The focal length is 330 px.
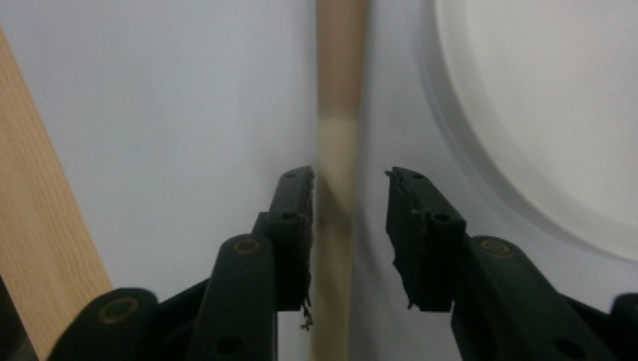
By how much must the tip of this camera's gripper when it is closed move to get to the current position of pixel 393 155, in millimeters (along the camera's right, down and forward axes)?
(21, -16, 18)

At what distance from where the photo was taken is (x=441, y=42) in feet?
0.40

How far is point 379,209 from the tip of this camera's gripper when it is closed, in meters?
0.03

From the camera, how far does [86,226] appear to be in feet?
0.42

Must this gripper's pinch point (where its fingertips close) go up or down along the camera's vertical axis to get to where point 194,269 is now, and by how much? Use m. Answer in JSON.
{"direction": "down", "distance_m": 0.029}

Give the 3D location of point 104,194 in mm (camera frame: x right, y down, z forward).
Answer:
(-83, 6, 125)

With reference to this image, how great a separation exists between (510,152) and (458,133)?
0.02 metres

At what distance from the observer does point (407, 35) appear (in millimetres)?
130

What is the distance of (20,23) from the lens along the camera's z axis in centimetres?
12.3

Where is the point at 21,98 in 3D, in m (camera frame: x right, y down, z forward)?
(-0.116, -0.032, 0.127)

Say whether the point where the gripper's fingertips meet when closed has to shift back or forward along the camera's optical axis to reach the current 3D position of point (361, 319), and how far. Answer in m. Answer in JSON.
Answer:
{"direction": "forward", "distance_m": 0.019}

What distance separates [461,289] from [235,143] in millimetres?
93

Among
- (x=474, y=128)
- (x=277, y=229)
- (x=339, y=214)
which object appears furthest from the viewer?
(x=474, y=128)

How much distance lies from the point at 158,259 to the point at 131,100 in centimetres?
6.3

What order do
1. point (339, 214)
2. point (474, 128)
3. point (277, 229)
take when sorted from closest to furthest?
point (277, 229)
point (339, 214)
point (474, 128)

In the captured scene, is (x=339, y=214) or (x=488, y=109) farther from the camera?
(x=488, y=109)

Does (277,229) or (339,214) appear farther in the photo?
(339,214)

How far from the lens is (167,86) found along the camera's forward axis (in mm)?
126

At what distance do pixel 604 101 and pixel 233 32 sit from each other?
145 mm

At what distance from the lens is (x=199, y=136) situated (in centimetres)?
12.7

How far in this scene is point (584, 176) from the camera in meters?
0.12

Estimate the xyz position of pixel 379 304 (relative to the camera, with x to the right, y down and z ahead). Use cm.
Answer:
(2.5, 5.0, 13.2)

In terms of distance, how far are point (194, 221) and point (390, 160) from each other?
0.08 meters

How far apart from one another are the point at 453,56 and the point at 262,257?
0.10 m

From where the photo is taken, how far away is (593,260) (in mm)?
135

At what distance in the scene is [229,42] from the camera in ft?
0.42

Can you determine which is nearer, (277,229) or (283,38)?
(277,229)
